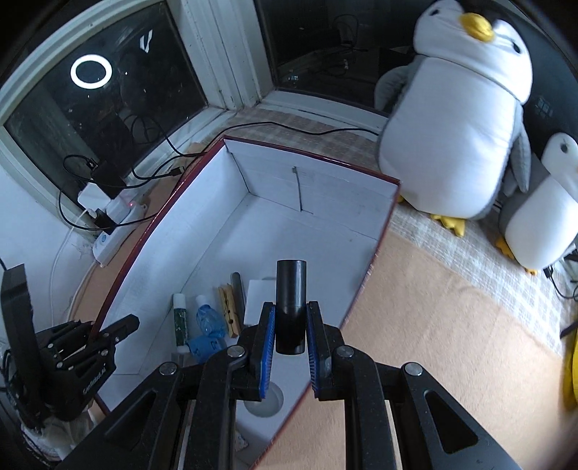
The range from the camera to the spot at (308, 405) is 18.4 centimeters.
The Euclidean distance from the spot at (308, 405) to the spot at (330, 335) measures 15.2 centimeters.
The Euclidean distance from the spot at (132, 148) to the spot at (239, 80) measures 25.9 centimeters.
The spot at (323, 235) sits 26.0 centimeters from the camera.
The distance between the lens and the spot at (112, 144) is 27.9 centimeters.
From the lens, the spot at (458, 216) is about 22.3 centimeters away.
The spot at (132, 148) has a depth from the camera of 32.5 centimeters.
